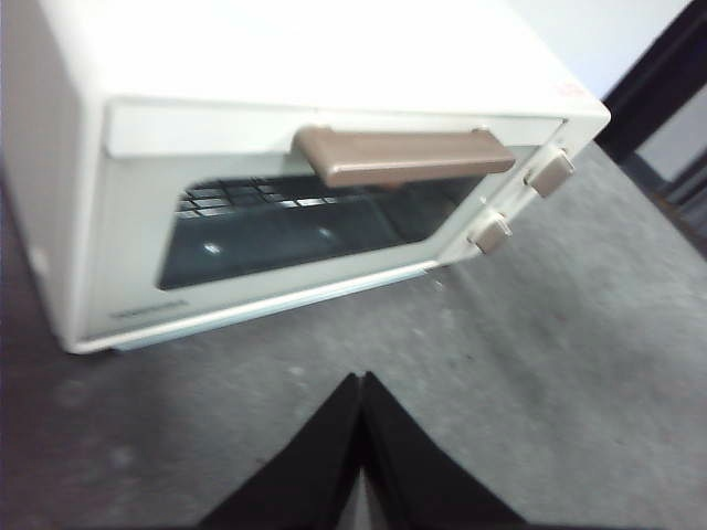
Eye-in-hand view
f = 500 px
far object pixel (590, 324) vs pixel (513, 401): pixel (590, 324)
range to pixel (239, 330): 36.4 centimeters
pixel (274, 236) depth (from camera): 40.5 centimeters
distance camera to pixel (610, 216): 78.6 centimeters
measured depth of pixel (346, 498): 9.6 centimeters
distance from pixel (120, 84) to pixel (590, 324): 55.2 centimeters
distance camera to pixel (120, 84): 15.9 centimeters
range pixel (513, 401) to pixel (239, 330): 24.9 centimeters
